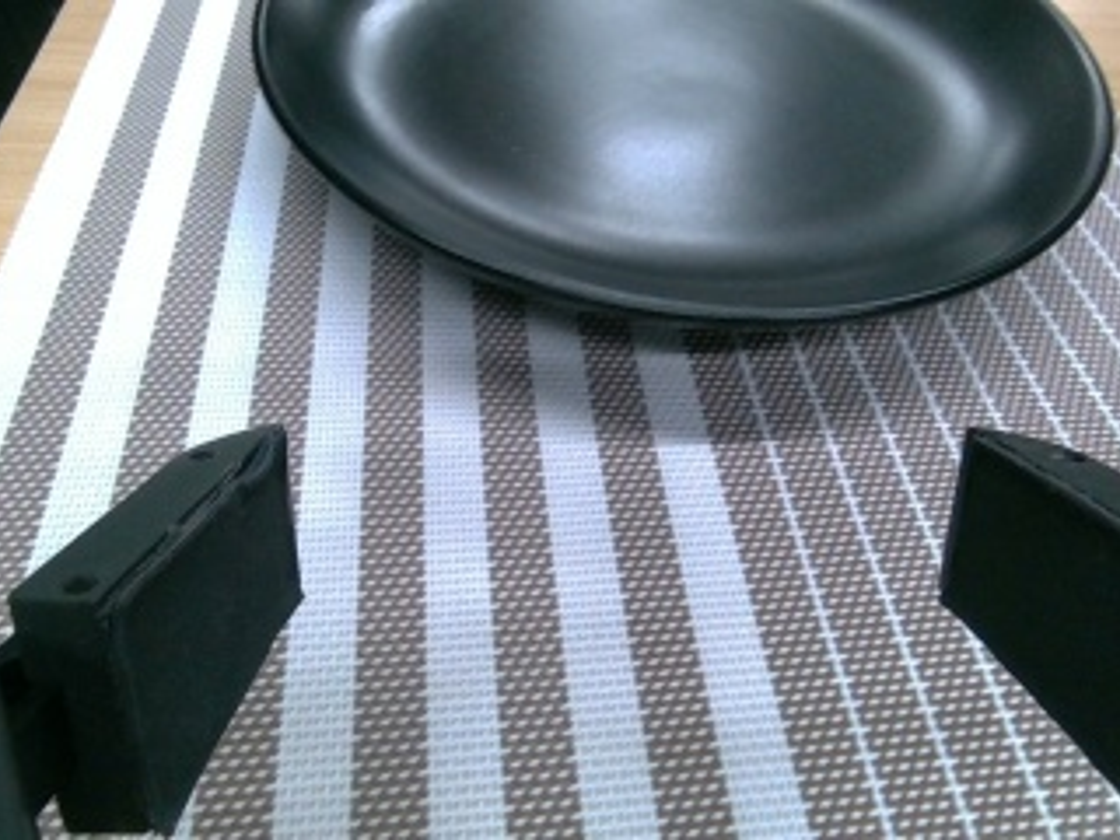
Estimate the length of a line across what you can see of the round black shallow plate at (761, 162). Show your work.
Real size ≈ 17.1 cm
Edge pixels: (316, 161), (1107, 161)
Apparent size = 1107 − 316 = 791 px
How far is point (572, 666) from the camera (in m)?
0.12
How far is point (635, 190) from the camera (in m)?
0.19
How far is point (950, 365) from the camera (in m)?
0.17
